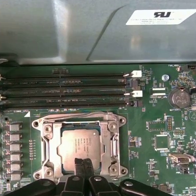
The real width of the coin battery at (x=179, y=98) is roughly 0.024m.
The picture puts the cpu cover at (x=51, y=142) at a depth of 0.185m.
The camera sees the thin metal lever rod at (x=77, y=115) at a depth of 0.190m.
